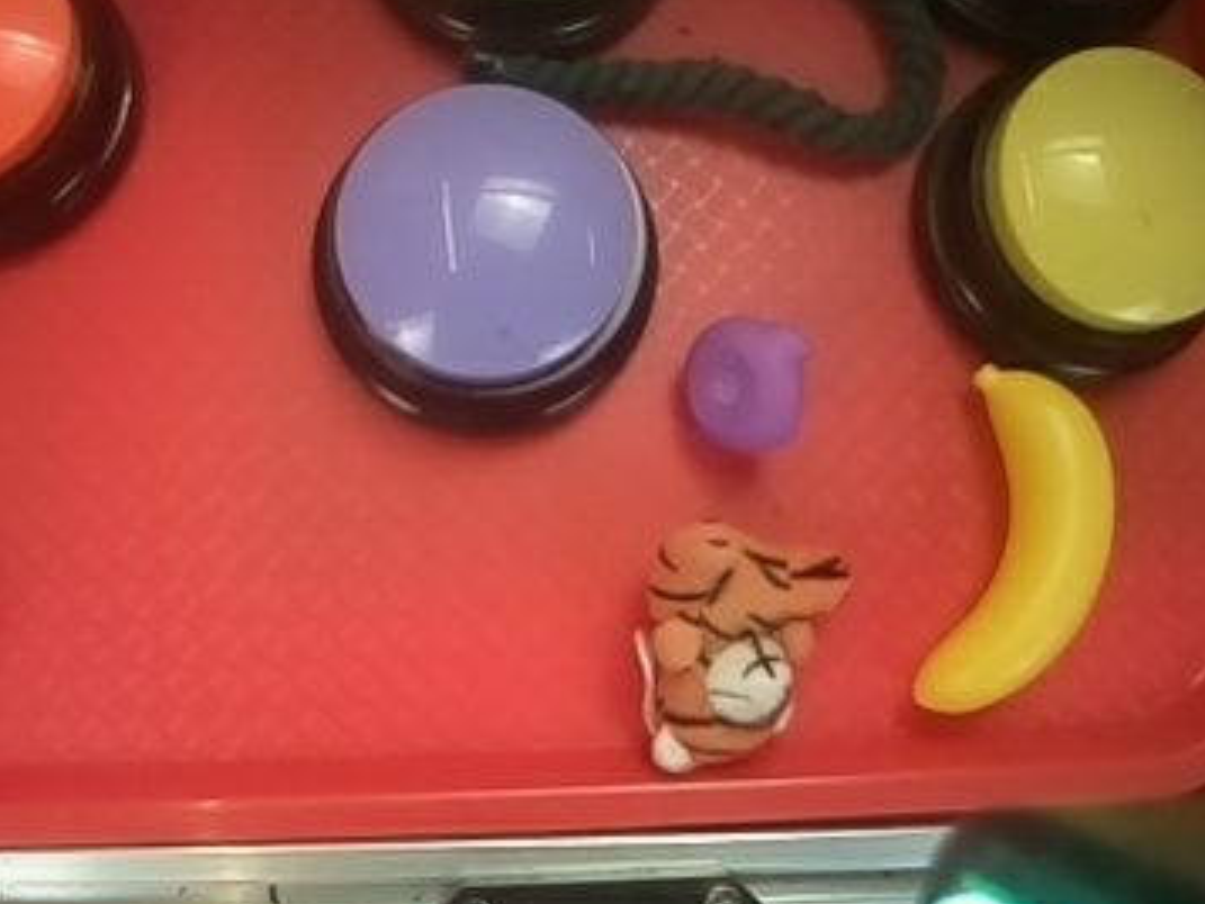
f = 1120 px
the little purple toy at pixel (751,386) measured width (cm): 3.0
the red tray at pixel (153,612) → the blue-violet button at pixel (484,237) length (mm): 127
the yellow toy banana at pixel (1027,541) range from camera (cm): 27.5
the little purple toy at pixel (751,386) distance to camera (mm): 264
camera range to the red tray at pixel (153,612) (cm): 29.0
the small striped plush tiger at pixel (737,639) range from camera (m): 0.264
